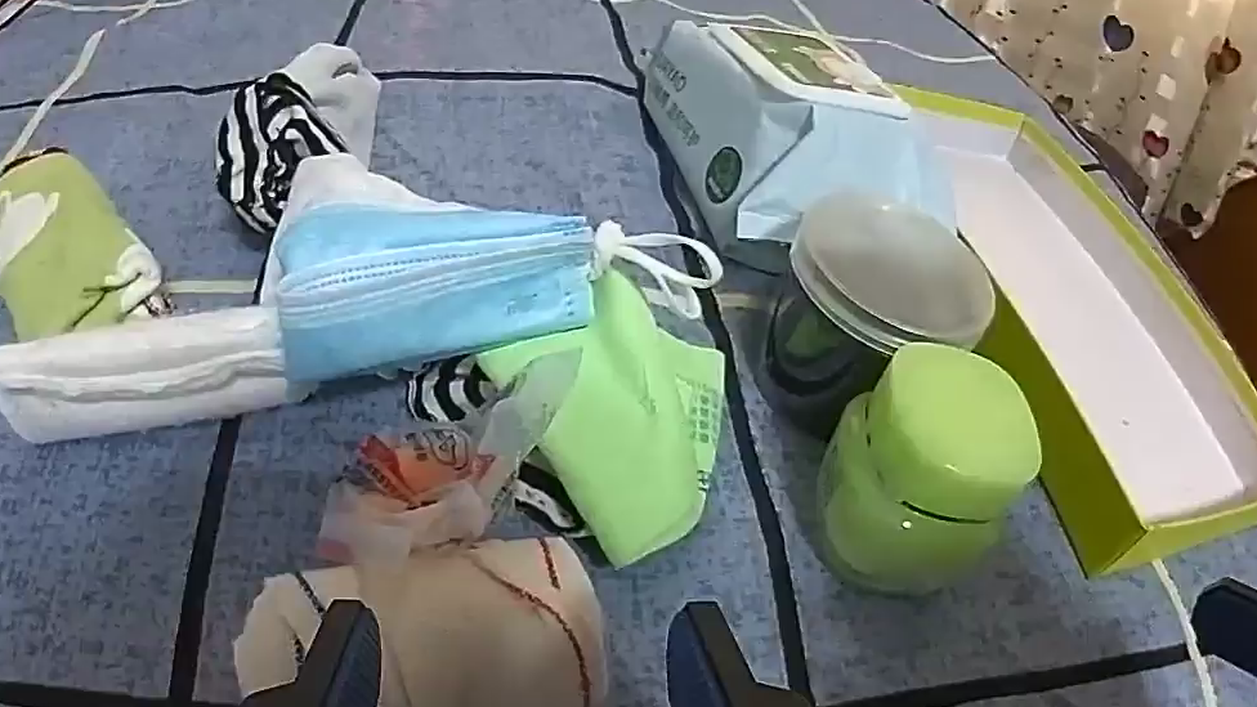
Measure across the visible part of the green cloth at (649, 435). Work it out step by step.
True size ~ 6.1 cm
Edge pixels: (581, 329), (700, 514)
Size in pixels = sqrt((700 - 581)**2 + (514 - 329)**2) = 220 px
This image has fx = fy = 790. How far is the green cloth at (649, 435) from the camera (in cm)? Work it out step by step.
Distance from the camera = focal length * true size / size in pixels = 790 * 6.1 / 220 = 21.9 cm
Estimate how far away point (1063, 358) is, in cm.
29.1
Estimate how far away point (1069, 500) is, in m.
0.232
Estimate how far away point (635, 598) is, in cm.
21.0
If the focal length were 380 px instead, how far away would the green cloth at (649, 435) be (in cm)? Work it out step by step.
Distance from the camera = focal length * true size / size in pixels = 380 * 6.1 / 220 = 10.5 cm
